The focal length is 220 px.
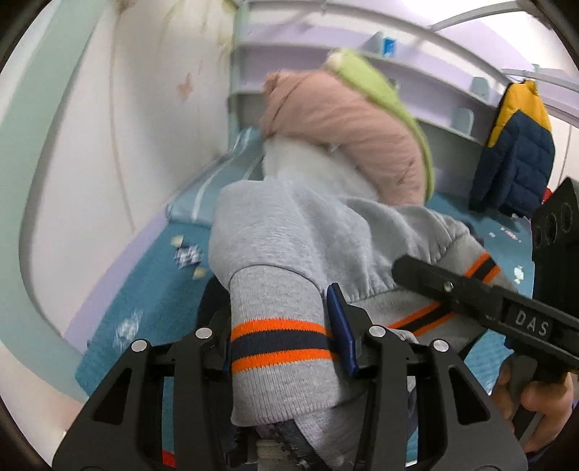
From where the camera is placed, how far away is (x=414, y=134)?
54.1 cm

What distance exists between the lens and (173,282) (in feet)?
1.38

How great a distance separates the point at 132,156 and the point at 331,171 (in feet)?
1.64

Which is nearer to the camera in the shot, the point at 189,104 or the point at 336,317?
the point at 336,317

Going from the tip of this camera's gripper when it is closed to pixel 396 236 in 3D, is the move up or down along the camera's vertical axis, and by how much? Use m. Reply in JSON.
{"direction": "up", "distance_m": 0.033}

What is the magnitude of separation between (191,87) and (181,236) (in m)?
0.48

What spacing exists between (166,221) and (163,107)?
1.061ft

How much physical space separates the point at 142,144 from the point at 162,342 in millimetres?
439

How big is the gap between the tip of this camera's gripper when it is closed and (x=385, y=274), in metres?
0.06

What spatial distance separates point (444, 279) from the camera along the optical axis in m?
0.09

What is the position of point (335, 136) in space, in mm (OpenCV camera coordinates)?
(118, -252, 525)

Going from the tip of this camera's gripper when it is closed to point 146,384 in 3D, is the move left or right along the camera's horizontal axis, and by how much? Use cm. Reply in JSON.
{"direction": "left", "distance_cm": 4.5}

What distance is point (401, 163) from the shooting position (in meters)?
0.51

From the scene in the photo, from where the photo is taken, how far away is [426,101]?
0.81 metres

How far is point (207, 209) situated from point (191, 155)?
9.35 inches

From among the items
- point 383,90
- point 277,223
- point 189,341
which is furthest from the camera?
point 383,90

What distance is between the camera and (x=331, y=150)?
56.1 centimetres

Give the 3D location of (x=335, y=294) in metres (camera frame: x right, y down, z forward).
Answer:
(0.021, 0.028, 0.099)

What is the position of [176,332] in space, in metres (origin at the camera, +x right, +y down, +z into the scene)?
(-0.203, 0.175, 0.333)

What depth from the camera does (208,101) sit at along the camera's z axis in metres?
0.69

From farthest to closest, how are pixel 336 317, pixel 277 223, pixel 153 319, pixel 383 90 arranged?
1. pixel 383 90
2. pixel 153 319
3. pixel 277 223
4. pixel 336 317

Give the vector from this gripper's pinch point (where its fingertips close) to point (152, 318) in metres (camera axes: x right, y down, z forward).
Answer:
(-0.259, 0.125, 0.210)

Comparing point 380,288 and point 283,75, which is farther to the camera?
point 283,75

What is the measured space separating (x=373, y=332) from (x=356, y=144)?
543mm

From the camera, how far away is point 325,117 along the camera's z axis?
0.50m

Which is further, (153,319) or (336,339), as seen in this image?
(153,319)

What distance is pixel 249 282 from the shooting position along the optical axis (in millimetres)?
94
